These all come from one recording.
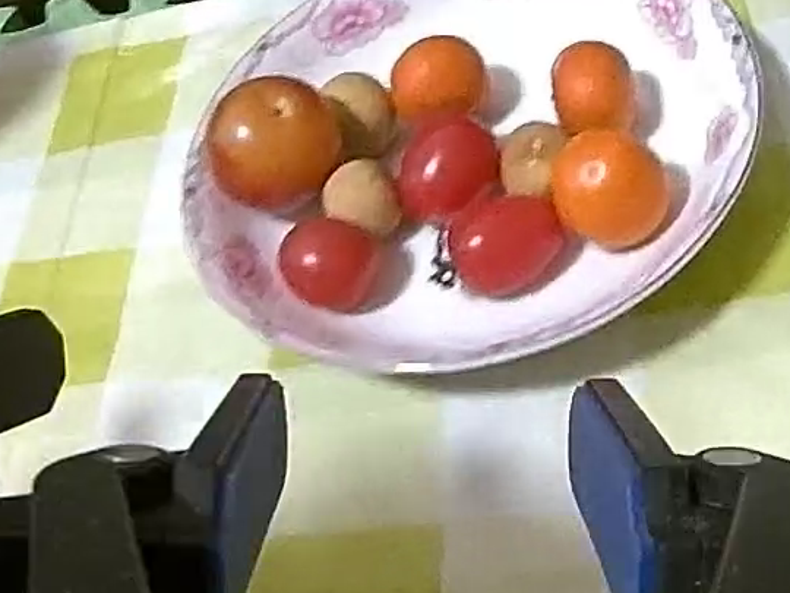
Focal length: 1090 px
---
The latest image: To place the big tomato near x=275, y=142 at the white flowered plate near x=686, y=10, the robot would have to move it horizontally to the right in the image.
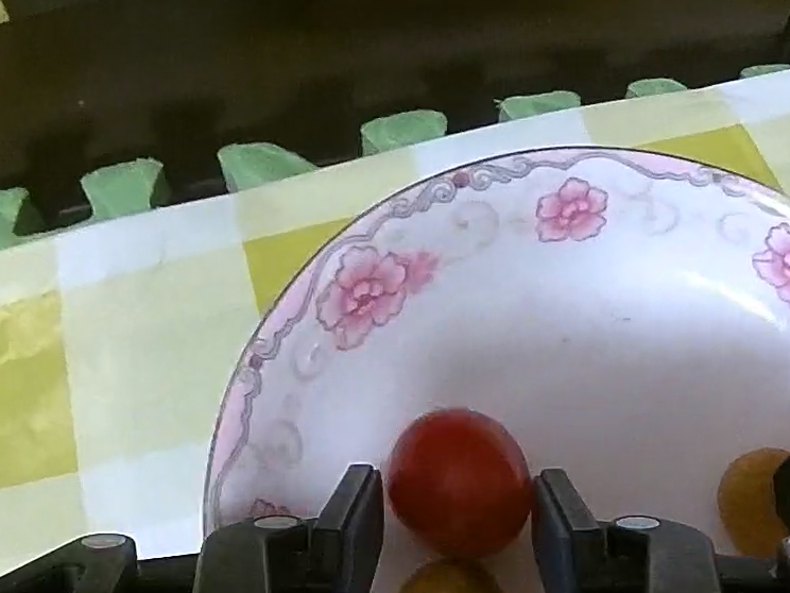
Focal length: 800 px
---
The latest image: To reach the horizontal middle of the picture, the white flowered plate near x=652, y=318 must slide left.
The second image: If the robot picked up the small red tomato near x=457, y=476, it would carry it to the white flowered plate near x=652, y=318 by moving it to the right in the frame.
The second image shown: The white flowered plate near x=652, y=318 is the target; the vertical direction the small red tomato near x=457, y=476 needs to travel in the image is up.
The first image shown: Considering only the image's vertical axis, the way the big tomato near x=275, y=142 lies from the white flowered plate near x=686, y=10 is down.
